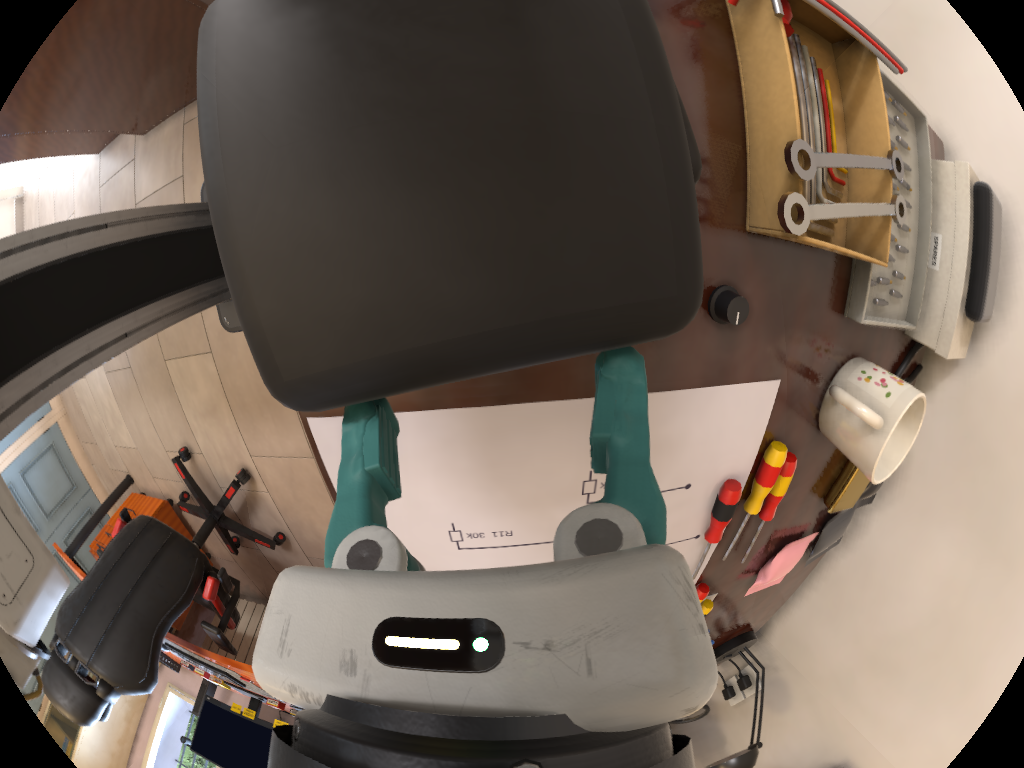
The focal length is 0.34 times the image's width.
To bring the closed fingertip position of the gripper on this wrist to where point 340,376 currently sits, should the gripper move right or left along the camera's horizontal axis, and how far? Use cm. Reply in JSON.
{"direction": "left", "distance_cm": 4.0}

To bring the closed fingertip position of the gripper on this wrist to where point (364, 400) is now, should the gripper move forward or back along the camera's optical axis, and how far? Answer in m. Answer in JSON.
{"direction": "back", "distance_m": 0.021}

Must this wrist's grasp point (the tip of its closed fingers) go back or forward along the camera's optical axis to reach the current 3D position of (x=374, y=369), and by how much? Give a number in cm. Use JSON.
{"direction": "back", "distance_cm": 3.4}

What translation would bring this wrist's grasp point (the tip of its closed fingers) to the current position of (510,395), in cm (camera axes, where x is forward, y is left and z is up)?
(9.2, -0.7, -0.5)

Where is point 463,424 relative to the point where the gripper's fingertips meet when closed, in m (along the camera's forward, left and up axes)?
(0.098, 0.023, -0.024)

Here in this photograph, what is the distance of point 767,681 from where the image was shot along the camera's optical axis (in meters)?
0.446

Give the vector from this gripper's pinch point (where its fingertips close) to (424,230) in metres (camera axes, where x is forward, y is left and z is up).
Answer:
(-0.048, 0.013, 0.038)

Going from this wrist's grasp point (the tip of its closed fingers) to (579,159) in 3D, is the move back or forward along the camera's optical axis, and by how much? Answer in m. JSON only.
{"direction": "back", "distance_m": 0.053}

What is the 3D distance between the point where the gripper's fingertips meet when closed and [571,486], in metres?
0.157

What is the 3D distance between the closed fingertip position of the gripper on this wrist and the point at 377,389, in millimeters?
41

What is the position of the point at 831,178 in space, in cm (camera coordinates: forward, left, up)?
(14.9, -23.7, 15.3)

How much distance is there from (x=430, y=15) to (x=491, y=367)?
9.9 cm

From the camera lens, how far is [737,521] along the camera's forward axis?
29.9 centimetres

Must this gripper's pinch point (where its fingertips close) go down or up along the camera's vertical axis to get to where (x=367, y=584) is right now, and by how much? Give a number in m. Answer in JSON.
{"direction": "down", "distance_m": 0.030}

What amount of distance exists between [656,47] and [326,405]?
5.61 inches

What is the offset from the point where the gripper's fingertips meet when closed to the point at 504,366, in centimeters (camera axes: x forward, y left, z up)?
(-2.6, -0.6, 0.7)

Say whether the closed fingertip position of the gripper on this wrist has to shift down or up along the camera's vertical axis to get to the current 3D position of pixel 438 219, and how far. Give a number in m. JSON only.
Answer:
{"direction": "up", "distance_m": 0.040}

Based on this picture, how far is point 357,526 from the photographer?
0.246 ft

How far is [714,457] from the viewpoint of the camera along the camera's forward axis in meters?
0.252

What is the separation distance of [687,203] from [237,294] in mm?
127
